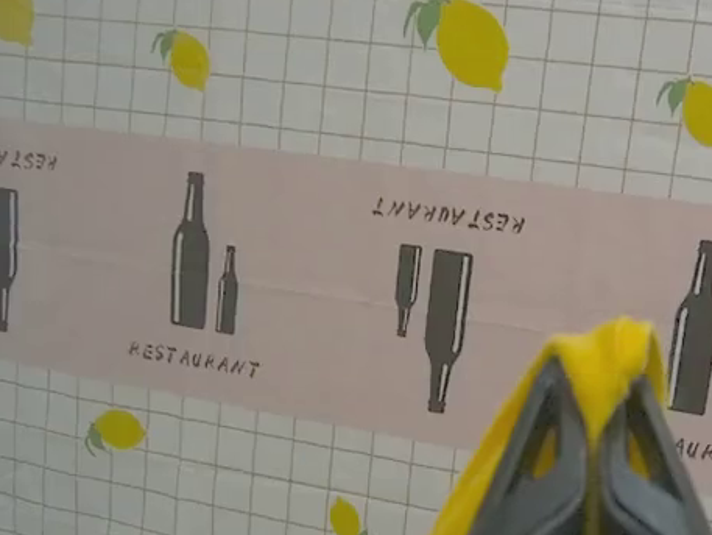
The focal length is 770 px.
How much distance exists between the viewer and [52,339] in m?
1.075

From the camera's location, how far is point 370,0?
2.865 ft

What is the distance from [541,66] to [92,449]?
72.1 cm

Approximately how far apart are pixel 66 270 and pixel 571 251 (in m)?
0.625

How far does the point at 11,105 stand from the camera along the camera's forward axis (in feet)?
3.546

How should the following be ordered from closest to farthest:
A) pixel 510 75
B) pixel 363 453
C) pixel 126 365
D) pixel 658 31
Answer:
1. pixel 658 31
2. pixel 510 75
3. pixel 363 453
4. pixel 126 365

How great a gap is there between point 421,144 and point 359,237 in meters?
0.125

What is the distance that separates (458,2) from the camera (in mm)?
830

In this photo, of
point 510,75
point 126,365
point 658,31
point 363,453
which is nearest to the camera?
point 658,31

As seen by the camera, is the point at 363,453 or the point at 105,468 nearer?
the point at 363,453

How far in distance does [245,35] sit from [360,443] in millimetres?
478

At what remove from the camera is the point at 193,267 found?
3.221 feet

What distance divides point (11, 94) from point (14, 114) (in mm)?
25

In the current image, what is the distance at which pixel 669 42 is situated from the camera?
73.5cm

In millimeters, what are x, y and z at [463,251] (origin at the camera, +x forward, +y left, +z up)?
(838, -116, 17)

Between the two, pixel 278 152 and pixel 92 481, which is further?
pixel 92 481

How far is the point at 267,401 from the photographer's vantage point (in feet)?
3.116

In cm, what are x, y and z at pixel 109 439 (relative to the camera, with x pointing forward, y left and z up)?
(104.8, 29.3, -21.3)

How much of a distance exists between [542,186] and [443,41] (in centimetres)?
18.8

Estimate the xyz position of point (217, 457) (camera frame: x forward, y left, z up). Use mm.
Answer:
(984, 159, -228)

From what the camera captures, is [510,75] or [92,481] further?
[92,481]

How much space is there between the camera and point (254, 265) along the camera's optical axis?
3.109 feet

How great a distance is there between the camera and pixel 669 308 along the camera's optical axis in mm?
740
